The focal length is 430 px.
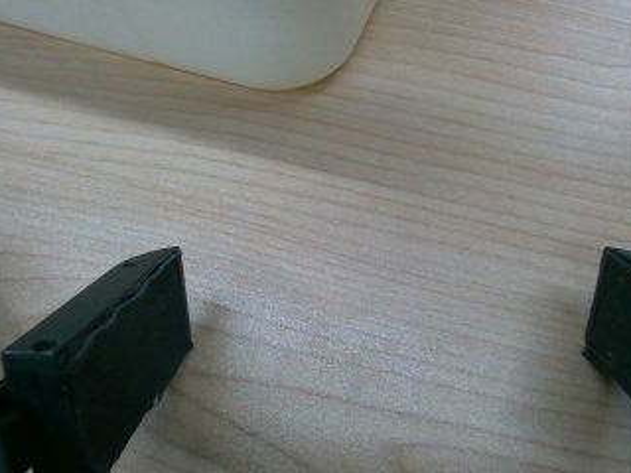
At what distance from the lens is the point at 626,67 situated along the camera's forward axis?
0.421 ft

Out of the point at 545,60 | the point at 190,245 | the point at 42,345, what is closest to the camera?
the point at 42,345

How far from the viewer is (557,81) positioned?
0.418 ft

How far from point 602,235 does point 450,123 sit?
0.051 meters

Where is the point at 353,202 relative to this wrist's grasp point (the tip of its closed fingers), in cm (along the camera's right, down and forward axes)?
(-0.8, -1.6, 0.2)

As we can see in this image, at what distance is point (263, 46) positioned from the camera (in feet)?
0.378

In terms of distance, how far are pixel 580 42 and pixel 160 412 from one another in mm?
164

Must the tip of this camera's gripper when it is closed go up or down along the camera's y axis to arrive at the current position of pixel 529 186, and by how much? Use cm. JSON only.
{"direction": "up", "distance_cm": 2.0}

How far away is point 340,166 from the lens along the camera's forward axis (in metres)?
0.119

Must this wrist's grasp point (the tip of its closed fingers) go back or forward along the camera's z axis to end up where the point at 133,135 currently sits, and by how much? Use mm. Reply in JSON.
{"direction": "forward", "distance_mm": 18}

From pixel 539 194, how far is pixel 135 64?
0.428ft

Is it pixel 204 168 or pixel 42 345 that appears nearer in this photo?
pixel 42 345

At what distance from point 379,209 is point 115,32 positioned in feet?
0.316

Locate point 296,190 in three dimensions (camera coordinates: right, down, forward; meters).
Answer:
(-0.005, -0.012, 0.116)

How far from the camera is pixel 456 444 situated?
0.085 meters

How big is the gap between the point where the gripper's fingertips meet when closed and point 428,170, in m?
0.028

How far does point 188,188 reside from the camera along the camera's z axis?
4.70 inches

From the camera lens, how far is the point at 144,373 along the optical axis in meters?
0.074

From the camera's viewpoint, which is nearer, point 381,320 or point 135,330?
point 135,330

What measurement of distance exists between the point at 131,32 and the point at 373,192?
86 millimetres

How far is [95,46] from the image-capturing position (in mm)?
144

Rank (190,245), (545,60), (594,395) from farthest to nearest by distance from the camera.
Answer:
(545,60) > (190,245) > (594,395)

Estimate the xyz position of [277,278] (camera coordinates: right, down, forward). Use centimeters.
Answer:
(-0.9, 1.0, 10.5)

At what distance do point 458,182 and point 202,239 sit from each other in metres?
0.069

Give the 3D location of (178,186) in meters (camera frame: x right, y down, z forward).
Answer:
(-0.037, -0.014, 0.120)

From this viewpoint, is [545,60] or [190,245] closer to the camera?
[190,245]

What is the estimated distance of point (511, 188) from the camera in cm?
11.1
